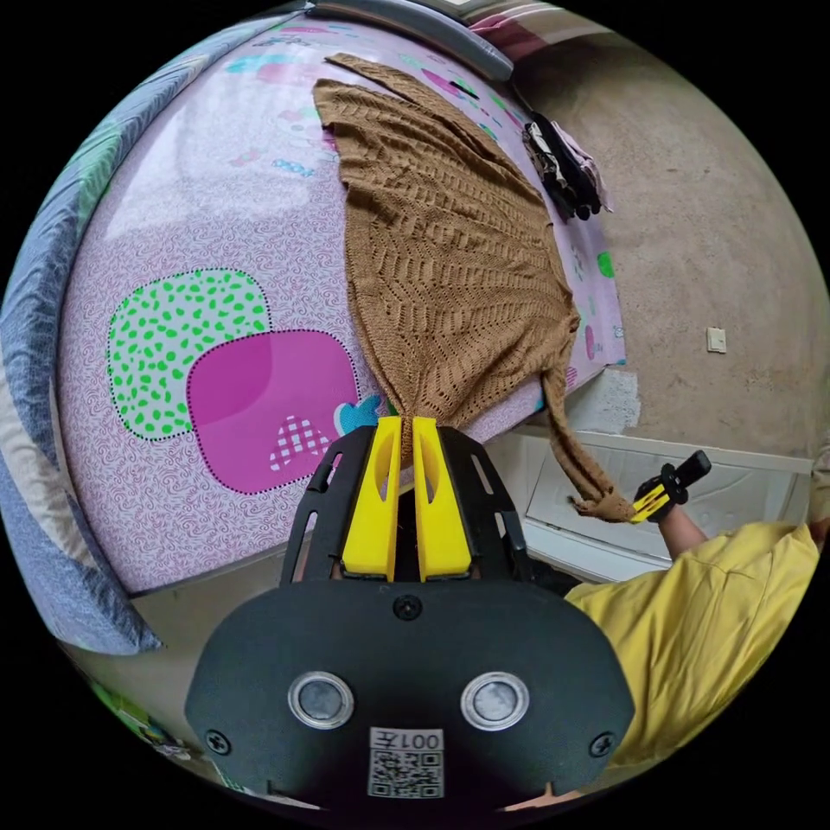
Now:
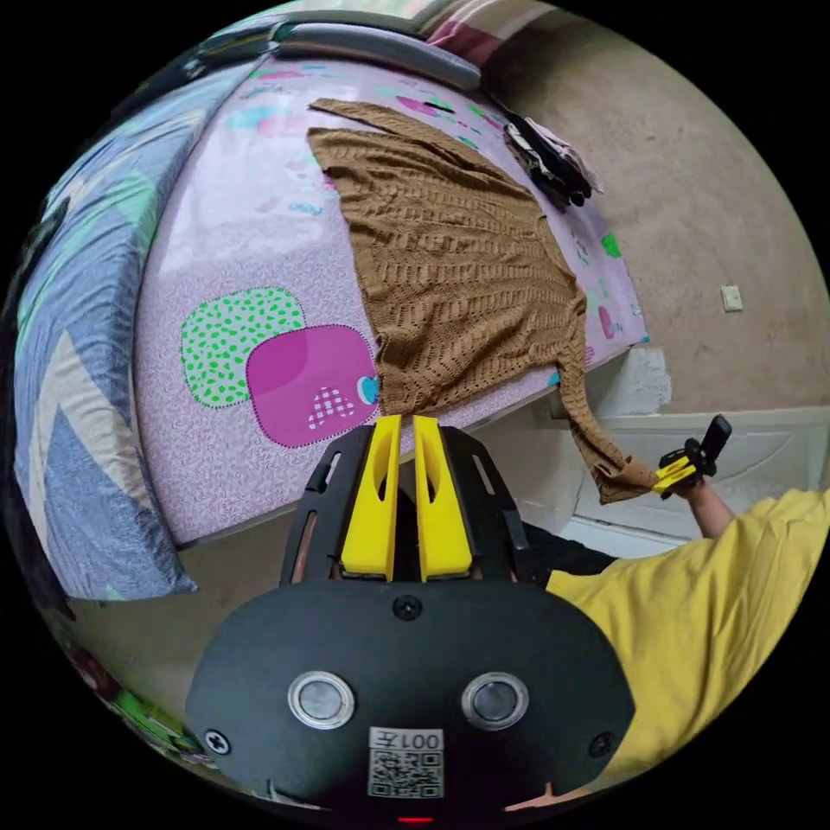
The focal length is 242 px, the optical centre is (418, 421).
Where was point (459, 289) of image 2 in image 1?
[463, 296]
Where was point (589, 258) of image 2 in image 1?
[583, 274]
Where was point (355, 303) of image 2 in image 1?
[340, 302]
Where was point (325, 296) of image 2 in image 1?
[301, 289]
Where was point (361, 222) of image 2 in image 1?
[367, 191]
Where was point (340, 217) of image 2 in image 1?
[335, 184]
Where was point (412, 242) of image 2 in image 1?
[420, 229]
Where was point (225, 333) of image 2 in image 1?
[161, 333]
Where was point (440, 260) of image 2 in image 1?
[447, 257]
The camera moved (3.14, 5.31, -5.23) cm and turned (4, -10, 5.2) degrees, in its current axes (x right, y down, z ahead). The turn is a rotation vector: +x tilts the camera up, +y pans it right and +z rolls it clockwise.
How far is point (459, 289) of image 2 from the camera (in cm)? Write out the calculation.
In image 1: (463, 296)
Lens distortion: too large to triangulate
Depth by eye ~ 33.2 cm
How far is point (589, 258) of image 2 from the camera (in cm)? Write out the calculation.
In image 1: (583, 274)
Lens distortion: too large to triangulate
Depth by eye ~ 67.0 cm
